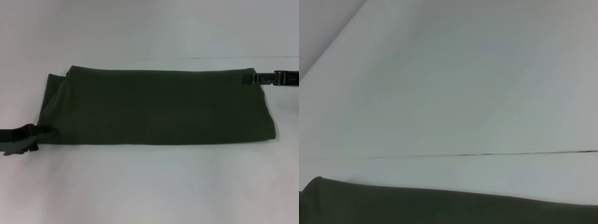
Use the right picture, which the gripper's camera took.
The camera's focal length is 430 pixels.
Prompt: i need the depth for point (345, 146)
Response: 65.8 centimeters.

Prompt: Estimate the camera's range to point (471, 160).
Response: 48.6 centimeters.

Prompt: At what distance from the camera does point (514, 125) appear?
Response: 49.5 centimeters.

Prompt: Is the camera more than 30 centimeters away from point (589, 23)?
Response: Yes.

